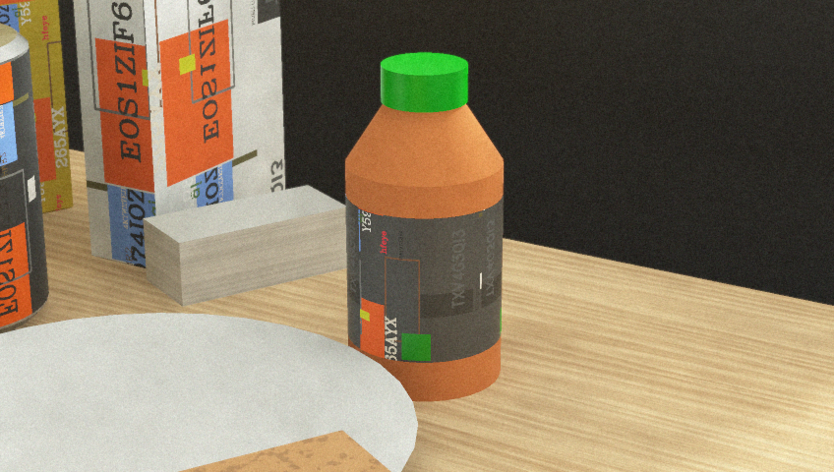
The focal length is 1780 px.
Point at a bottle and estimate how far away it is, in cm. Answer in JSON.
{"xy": [426, 233], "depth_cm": 60.1}
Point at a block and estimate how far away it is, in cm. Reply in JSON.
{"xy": [245, 244], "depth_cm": 71.2}
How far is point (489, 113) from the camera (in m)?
1.009
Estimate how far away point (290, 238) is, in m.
0.723
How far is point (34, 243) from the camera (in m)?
0.682
